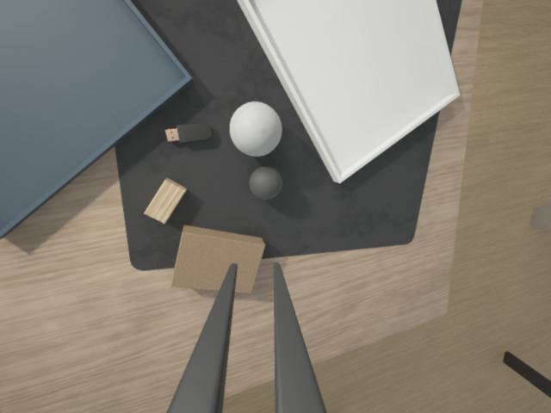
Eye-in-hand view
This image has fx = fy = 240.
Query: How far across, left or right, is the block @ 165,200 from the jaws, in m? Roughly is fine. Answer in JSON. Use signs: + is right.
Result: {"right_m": -0.11}
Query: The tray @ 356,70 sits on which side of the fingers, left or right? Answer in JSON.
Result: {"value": "right"}
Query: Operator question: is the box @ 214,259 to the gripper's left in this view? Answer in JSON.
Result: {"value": true}
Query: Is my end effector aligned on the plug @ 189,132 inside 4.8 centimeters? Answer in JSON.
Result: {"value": false}
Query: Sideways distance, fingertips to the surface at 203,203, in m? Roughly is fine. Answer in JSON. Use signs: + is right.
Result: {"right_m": -0.08}
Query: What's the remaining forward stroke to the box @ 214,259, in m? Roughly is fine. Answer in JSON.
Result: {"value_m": 0.10}
